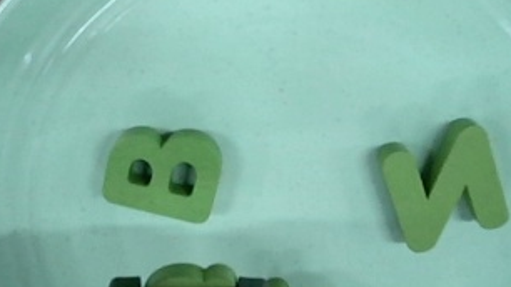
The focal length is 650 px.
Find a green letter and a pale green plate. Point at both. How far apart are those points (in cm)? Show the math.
Green letter: at (461, 164), depth ≈ 17.2 cm
Pale green plate: at (316, 9), depth ≈ 17.1 cm
Difference in the image plane ≈ 5.7 cm
Depth difference = 17.2 − 17.1 = 0.1 cm
Distance = √(difference in the image plane² + depth difference²) = √(5.7² + 0.1²) = 5.7 cm
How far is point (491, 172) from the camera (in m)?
0.17
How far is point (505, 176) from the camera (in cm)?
18.1
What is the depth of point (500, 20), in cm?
16.7
